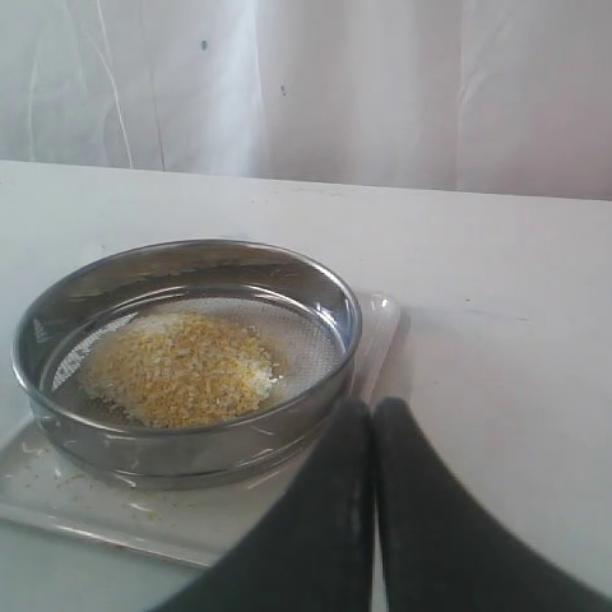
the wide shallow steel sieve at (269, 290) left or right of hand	left
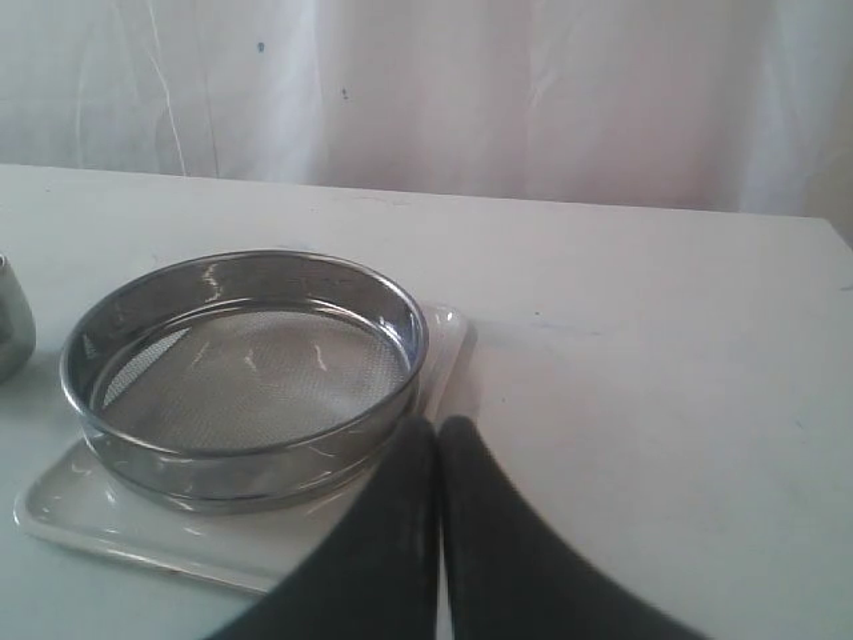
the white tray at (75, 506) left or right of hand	left
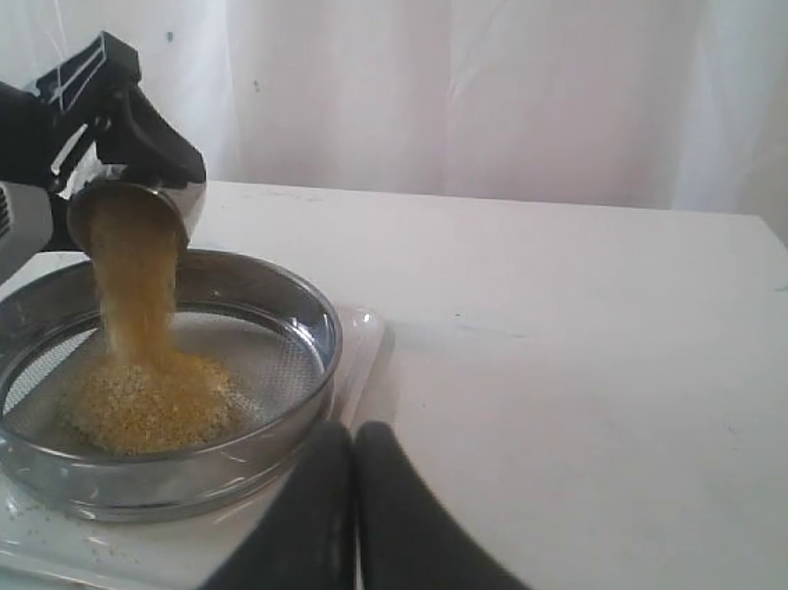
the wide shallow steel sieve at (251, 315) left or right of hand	left
